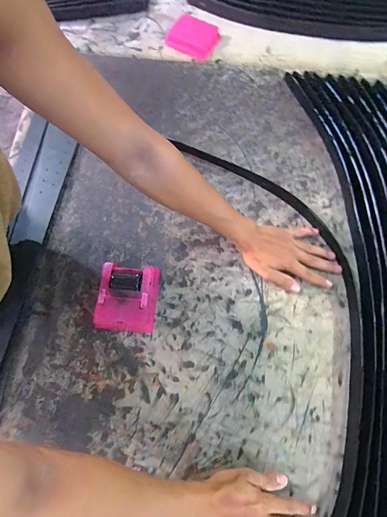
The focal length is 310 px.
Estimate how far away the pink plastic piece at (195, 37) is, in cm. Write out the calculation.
Edges: (171, 26), (214, 47)
Physical size across the line of sight: about 11.2 cm
Size in the image = sqrt((214 - 171)^2 + (47 - 26)^2) = 48 px
Distance = focal length * physical size / size in the image = 310 * 11.2 / 48 = 72.3 cm
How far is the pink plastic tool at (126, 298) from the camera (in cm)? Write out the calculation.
Edges: (128, 267), (122, 331)
Physical size across the line of sight: about 11.2 cm
Size in the image = sqrt((128 - 122)^2 + (331 - 267)^2) = 64 px
Distance = focal length * physical size / size in the image = 310 * 11.2 / 64 = 54.2 cm
